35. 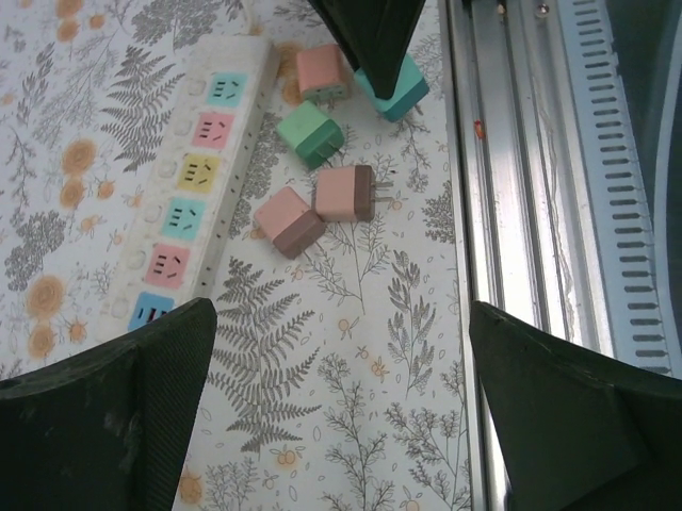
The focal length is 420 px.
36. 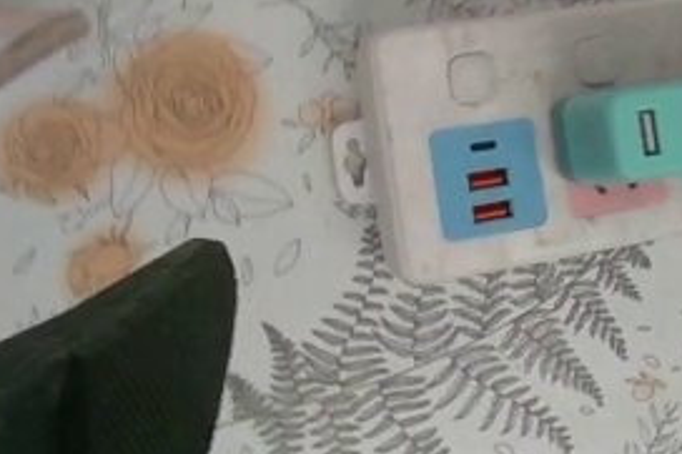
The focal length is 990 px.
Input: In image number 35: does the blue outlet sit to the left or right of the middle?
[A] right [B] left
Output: B
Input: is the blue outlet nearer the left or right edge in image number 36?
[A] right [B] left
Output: A
